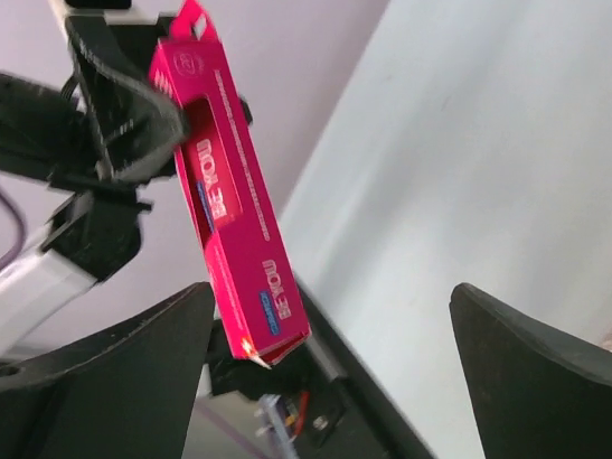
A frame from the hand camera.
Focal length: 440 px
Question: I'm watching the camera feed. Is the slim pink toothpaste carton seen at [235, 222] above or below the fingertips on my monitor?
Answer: In the photo, the slim pink toothpaste carton seen at [235, 222] is above the fingertips.

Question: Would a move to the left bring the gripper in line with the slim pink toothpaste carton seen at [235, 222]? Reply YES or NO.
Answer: YES

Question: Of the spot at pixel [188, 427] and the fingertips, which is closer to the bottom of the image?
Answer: The spot at pixel [188, 427] is nearer the bottom of the image than the fingertips.

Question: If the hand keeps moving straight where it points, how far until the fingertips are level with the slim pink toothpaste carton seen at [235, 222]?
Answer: 6.0 cm or so.

